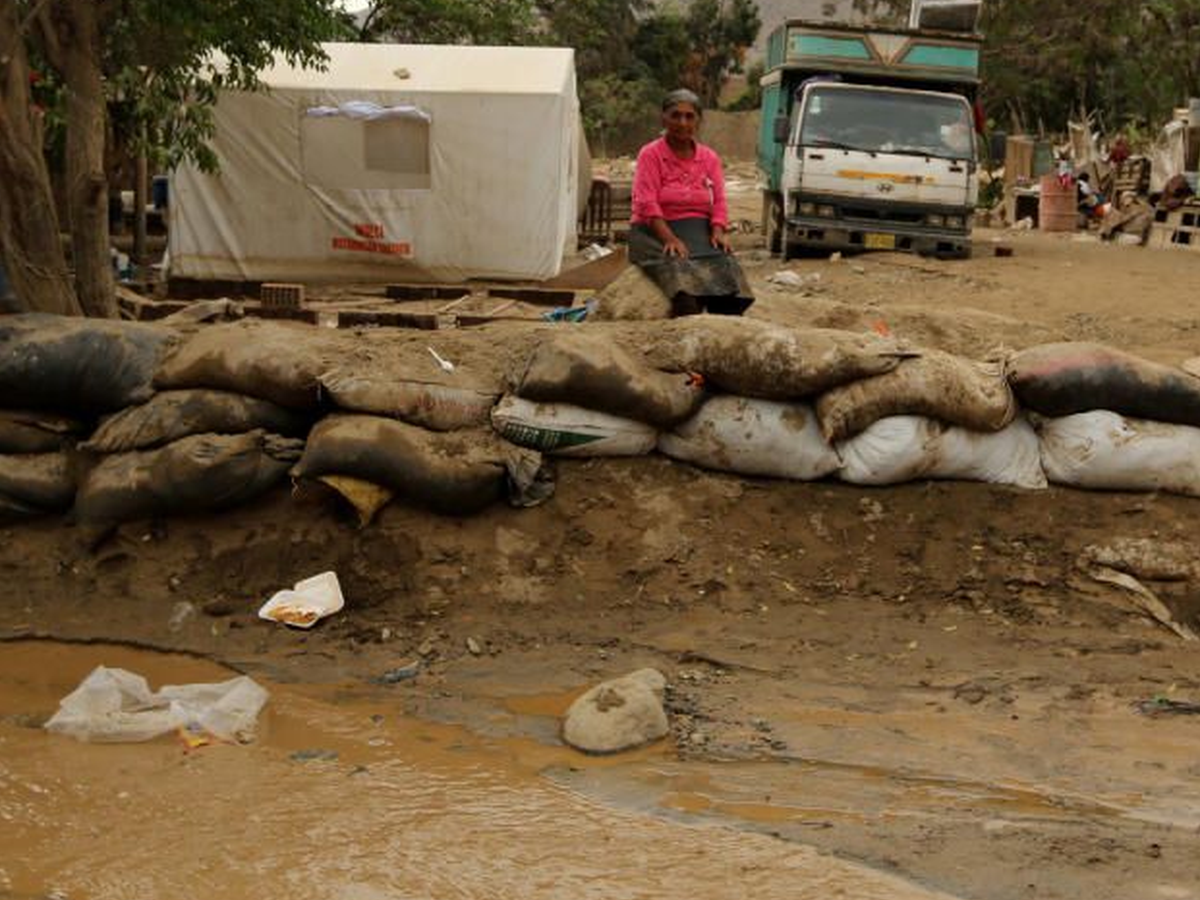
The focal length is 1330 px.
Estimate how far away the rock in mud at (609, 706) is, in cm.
316.4
